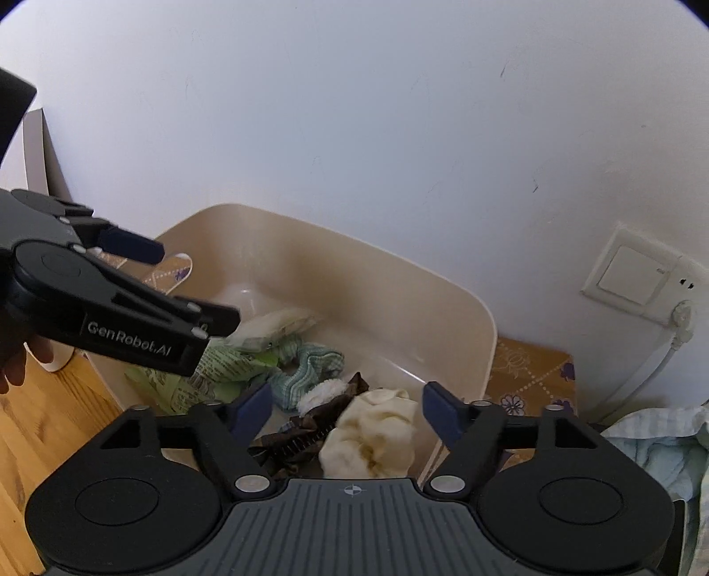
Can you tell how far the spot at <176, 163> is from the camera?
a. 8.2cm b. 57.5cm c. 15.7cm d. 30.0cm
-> d. 30.0cm
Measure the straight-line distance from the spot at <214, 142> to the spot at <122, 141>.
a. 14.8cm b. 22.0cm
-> a. 14.8cm
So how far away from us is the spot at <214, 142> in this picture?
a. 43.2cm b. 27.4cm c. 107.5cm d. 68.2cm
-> b. 27.4cm
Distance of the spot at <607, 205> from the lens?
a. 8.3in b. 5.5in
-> a. 8.3in
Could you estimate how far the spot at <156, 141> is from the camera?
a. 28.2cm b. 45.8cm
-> a. 28.2cm
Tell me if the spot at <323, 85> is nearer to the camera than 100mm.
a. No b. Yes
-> a. No
